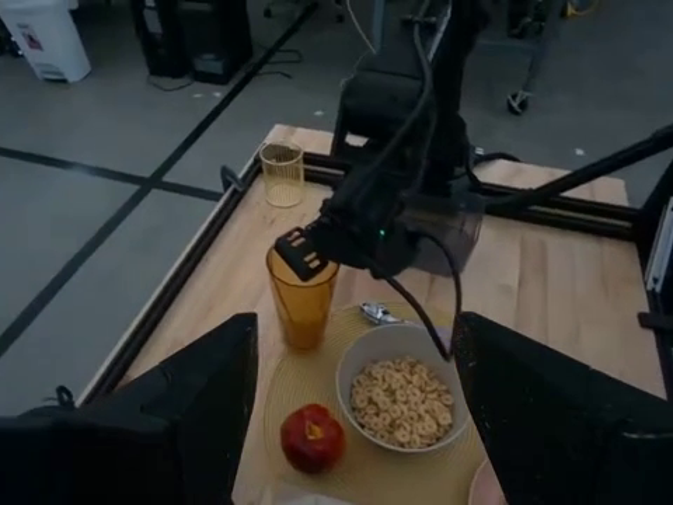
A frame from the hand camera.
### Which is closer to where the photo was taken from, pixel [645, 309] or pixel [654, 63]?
Pixel [645, 309].

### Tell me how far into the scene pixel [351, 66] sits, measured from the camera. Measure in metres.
3.33m.

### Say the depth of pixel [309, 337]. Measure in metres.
0.62m.

